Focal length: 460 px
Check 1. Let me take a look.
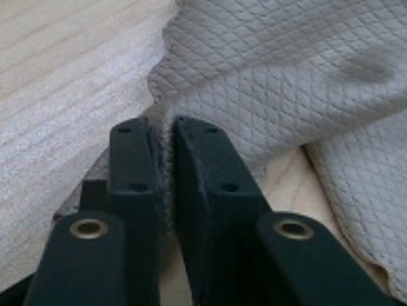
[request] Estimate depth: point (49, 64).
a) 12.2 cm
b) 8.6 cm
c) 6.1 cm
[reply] a)
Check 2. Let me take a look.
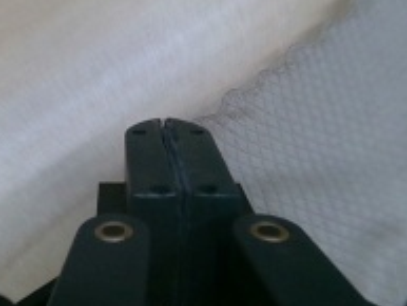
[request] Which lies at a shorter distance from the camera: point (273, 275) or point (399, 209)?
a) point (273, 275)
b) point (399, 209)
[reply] a)
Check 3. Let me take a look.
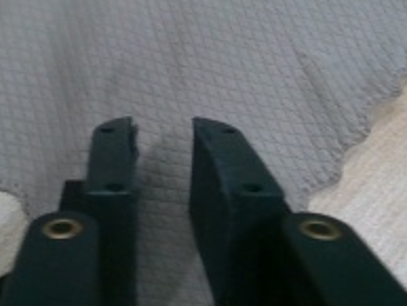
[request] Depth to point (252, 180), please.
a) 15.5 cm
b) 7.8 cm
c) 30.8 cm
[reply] b)
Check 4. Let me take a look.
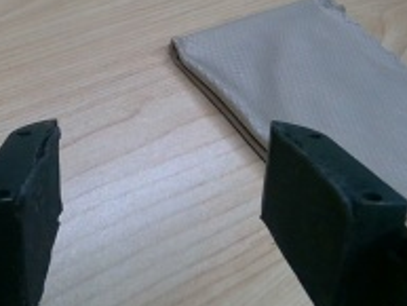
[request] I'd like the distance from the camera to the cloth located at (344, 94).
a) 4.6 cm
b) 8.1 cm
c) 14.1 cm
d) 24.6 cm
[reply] d)
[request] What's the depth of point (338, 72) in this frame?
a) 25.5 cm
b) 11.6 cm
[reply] a)
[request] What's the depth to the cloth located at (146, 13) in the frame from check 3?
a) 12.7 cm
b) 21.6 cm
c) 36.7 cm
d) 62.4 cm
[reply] a)
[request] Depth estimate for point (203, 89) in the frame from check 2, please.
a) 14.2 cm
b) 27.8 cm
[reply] a)
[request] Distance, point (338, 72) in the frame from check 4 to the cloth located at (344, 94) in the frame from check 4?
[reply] 1.5 cm
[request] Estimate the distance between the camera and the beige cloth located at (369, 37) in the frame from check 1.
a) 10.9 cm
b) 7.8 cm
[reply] a)
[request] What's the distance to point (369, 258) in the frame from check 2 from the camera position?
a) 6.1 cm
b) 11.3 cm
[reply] b)
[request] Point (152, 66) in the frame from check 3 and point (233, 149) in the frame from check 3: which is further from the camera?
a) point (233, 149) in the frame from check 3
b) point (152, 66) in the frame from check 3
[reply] b)
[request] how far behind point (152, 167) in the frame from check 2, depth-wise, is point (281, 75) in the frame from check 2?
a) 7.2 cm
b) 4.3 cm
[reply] b)
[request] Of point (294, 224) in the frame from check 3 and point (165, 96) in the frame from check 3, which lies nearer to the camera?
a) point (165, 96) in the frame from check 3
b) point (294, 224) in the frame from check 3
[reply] b)
